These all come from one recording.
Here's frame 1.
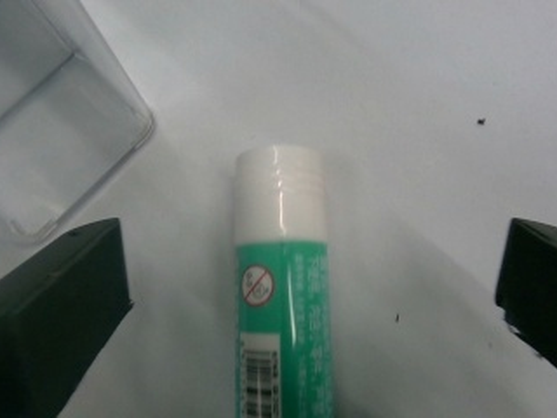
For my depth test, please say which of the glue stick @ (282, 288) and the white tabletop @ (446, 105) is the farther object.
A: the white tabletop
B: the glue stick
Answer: A: the white tabletop
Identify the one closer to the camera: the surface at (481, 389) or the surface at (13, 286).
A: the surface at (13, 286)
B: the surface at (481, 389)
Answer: A: the surface at (13, 286)
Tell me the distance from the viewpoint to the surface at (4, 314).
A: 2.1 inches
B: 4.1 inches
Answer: A: 2.1 inches
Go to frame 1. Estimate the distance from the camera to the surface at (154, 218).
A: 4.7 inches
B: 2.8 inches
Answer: A: 4.7 inches
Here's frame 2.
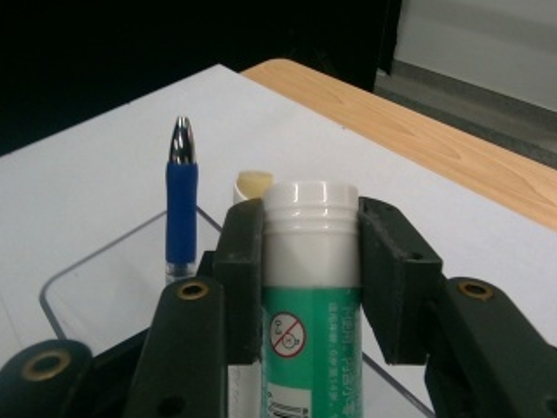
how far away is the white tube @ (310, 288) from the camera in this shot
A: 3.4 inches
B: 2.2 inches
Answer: A: 3.4 inches
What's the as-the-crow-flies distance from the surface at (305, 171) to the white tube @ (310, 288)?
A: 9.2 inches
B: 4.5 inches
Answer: A: 9.2 inches
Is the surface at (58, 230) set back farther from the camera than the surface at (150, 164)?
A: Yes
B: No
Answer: B: No
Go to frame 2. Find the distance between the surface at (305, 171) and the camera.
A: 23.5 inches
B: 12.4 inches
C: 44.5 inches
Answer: B: 12.4 inches
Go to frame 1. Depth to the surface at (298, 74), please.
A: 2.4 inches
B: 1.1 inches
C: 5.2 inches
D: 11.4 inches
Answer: C: 5.2 inches
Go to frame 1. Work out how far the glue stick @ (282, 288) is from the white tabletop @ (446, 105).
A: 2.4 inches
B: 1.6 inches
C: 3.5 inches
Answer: C: 3.5 inches
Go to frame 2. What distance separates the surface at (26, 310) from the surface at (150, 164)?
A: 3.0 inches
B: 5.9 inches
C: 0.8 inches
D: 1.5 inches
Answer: B: 5.9 inches
